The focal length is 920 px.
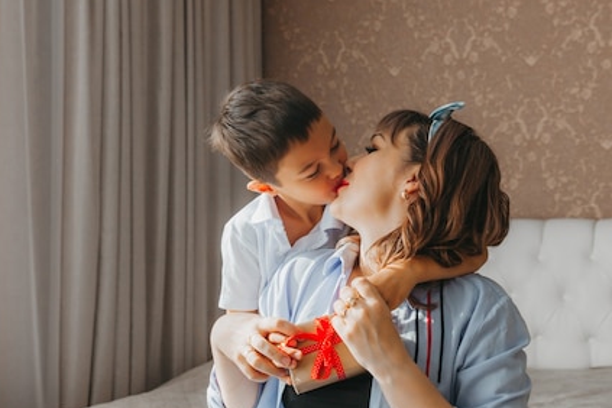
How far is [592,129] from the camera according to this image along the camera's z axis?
3.30 meters

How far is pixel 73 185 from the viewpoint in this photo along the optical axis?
292 cm

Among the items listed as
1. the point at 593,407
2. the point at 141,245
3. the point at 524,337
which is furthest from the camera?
the point at 141,245

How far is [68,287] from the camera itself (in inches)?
115

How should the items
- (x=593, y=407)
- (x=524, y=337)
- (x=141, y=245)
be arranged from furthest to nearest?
(x=141, y=245), (x=593, y=407), (x=524, y=337)

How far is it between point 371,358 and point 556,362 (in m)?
2.11

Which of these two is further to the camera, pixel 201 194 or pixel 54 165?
pixel 201 194

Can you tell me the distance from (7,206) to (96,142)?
401mm

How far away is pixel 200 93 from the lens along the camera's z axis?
350cm

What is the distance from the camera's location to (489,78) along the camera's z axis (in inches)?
137

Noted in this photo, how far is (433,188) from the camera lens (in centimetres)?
130

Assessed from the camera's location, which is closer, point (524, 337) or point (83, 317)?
point (524, 337)

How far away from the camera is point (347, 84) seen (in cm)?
375

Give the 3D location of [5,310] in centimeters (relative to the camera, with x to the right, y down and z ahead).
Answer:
(-89, 31, 273)

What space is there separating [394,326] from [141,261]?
204cm

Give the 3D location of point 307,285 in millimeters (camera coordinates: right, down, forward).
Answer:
(2, 133, 1505)

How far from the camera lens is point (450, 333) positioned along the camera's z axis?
52.0 inches

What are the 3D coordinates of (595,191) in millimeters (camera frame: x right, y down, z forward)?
(1040, -44, 3307)

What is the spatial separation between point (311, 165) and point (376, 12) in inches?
92.1

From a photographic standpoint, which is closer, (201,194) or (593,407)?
(593,407)

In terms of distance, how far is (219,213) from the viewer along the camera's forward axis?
361cm

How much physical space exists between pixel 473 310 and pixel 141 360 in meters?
2.10

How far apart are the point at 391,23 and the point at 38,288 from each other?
1716mm
